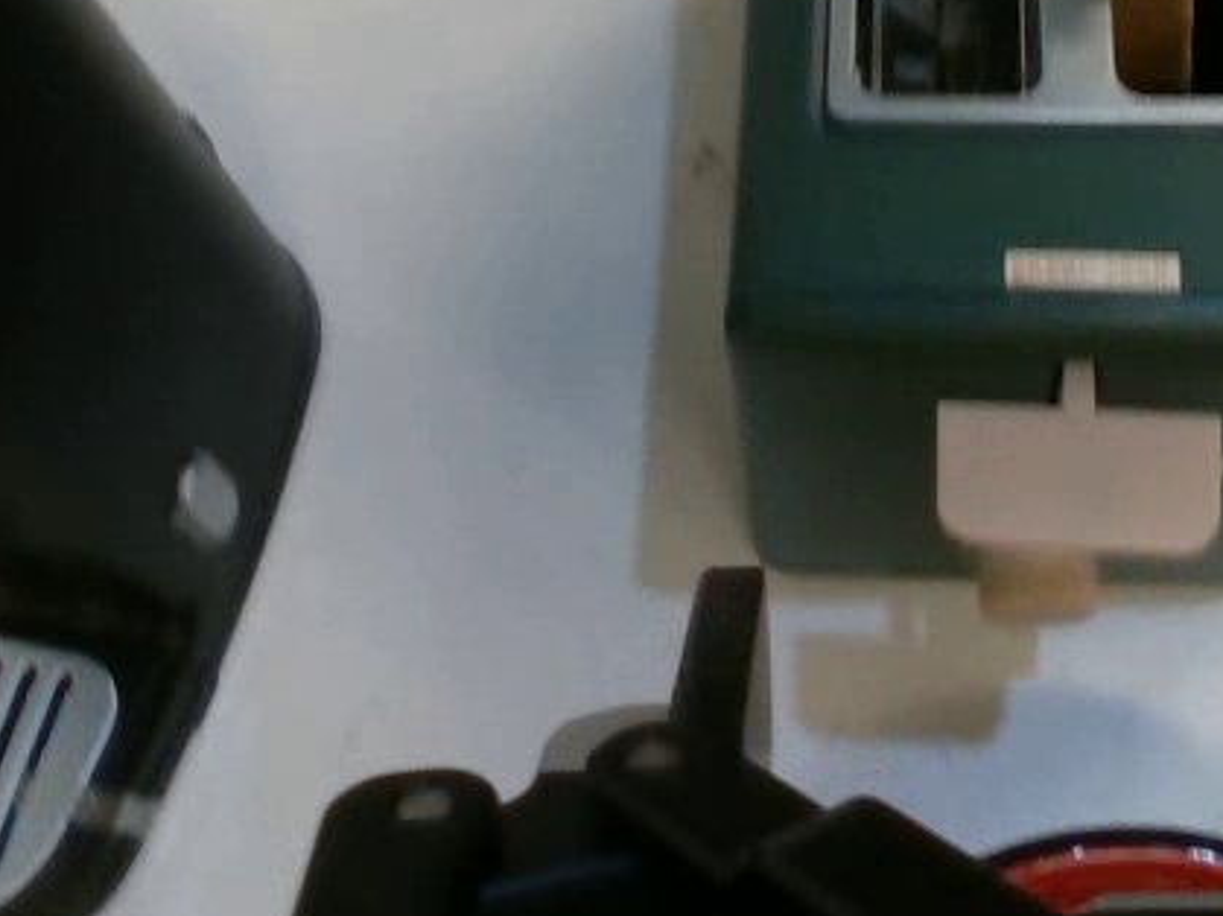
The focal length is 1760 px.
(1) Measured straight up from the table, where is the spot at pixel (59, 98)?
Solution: 146 millimetres
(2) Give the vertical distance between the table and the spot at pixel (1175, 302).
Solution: 160 millimetres
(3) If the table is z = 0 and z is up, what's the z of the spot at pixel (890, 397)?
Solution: 132 millimetres
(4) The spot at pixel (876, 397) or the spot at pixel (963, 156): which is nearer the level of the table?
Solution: The spot at pixel (876, 397)
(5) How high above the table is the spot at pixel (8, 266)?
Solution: 143 millimetres
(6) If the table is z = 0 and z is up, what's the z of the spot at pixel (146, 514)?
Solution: 60 millimetres
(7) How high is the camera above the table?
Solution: 436 millimetres
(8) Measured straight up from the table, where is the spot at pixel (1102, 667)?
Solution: 0 millimetres
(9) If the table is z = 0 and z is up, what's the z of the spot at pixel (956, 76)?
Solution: 82 millimetres
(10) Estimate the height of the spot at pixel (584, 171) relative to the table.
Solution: 0 millimetres
